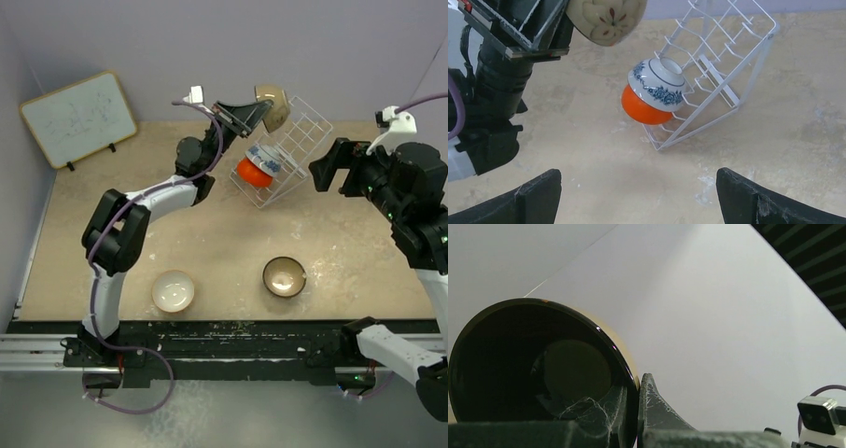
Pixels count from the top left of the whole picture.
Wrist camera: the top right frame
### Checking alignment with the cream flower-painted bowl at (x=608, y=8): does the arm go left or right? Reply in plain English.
Relative to the gripper, the cream flower-painted bowl at (x=608, y=8) is on the left.

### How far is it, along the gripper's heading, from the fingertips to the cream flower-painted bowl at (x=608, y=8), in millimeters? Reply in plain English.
The approach-axis offset between the TCP and the cream flower-painted bowl at (x=608, y=8) is 182 millimeters.

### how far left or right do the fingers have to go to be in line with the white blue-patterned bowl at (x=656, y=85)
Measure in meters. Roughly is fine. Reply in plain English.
The lateral move that lines the hand up with the white blue-patterned bowl at (x=656, y=85) is 0.03 meters right.

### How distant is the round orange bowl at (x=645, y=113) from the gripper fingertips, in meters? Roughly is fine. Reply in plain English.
Measured at the fingertips, my distance to the round orange bowl at (x=645, y=113) is 0.34 meters.

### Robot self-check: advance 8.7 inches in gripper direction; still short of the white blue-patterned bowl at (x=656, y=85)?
Yep

